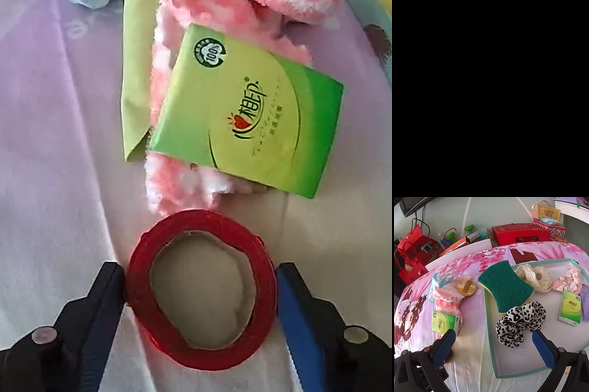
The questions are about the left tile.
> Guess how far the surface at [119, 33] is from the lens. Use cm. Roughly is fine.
16 cm.
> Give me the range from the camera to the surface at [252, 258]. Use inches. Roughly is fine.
5 in.
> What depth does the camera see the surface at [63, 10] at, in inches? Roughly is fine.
7 in.
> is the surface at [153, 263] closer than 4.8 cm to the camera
Nope.
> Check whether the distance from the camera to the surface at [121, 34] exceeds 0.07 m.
Yep.
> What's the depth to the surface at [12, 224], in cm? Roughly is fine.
13 cm.
